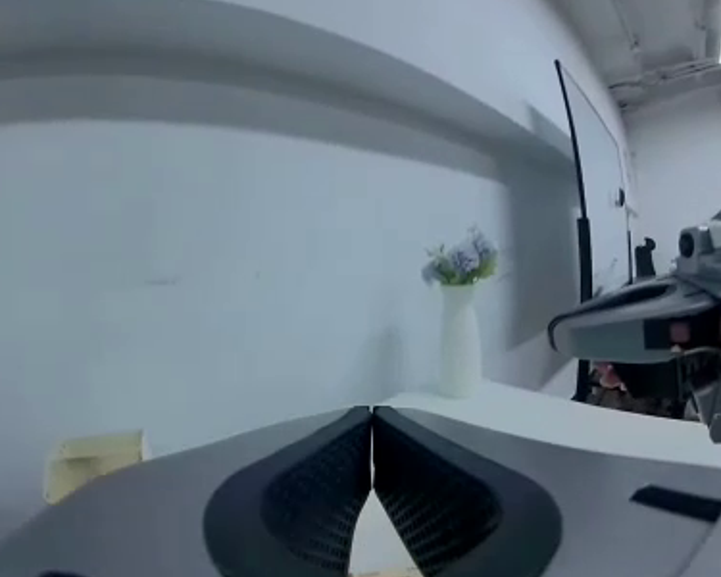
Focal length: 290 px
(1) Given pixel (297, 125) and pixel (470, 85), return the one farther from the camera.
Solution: pixel (470, 85)
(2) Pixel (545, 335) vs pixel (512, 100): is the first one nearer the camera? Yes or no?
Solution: no
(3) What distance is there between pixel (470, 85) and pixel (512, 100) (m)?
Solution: 0.276 meters
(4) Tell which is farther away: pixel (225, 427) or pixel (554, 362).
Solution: pixel (554, 362)
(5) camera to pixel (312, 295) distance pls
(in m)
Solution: 0.619 meters
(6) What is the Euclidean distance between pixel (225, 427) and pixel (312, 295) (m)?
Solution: 0.322 meters
